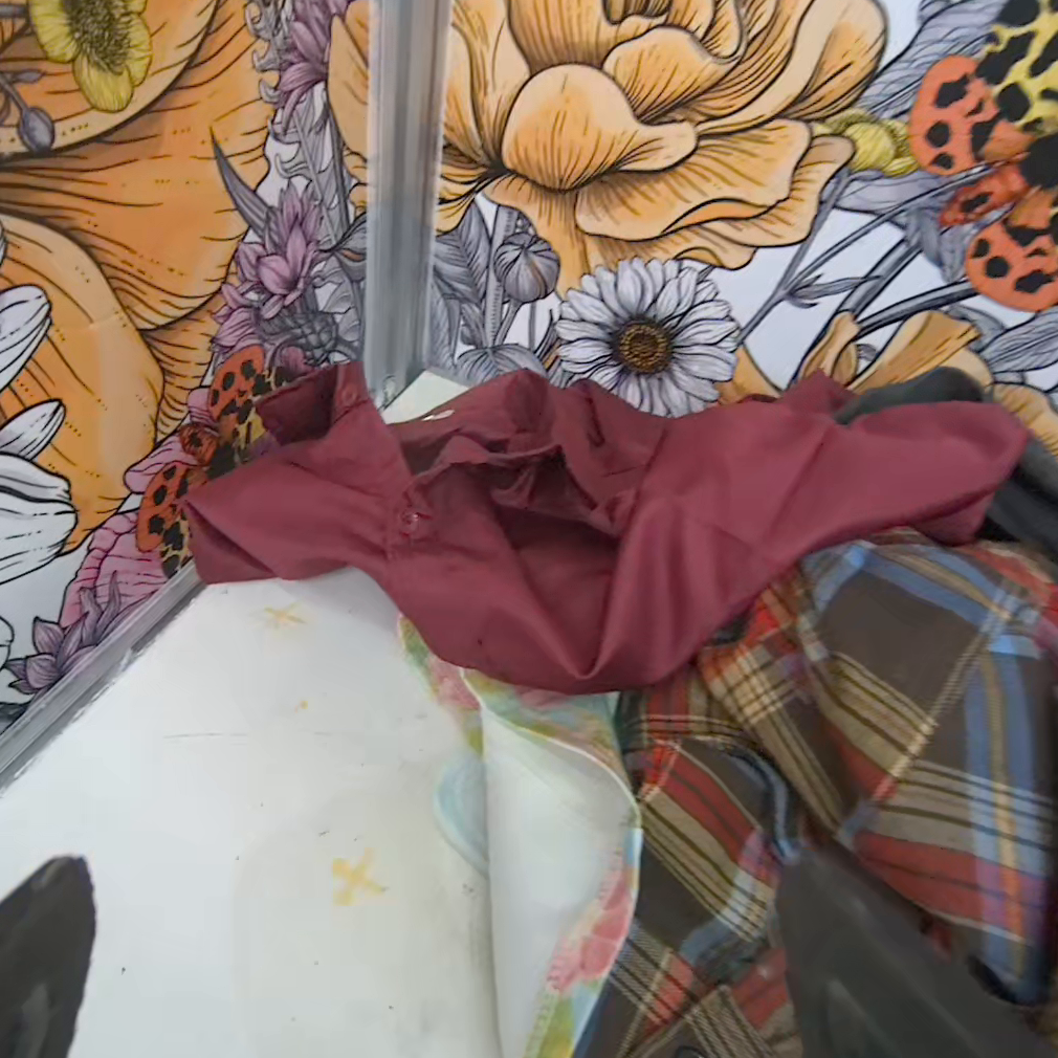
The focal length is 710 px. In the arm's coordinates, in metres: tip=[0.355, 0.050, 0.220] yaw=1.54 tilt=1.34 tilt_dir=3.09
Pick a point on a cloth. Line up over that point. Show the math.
Cloth: pixel (559, 527)
Spot straight below the gripper: below the picture
Gap right in the picture ≈ 0.066 m
Gap up in the picture ≈ 0.195 m
Picture right, in the arm's axes = (cos(yaw), sin(yaw)) = (cos(1.54), sin(1.54)) = (0.031, 1.000)
Picture up, in the arm's axes = (-sin(yaw), cos(yaw)) = (-1.000, 0.031)
Move = gap right × picture right + gap up × picture up = 0.066 × (0.031, 1.000) + 0.195 × (-1.000, 0.031) = (-0.193, 0.072) m
New position = tip + move = (0.355, 0.050) + (-0.193, 0.072) = (0.162, 0.122) m
Distance to move = √((-0.193)² + 0.072²) = 0.206 m
Already lined up (within 0.02 m)? 0.206 ≥ 0.02, so no
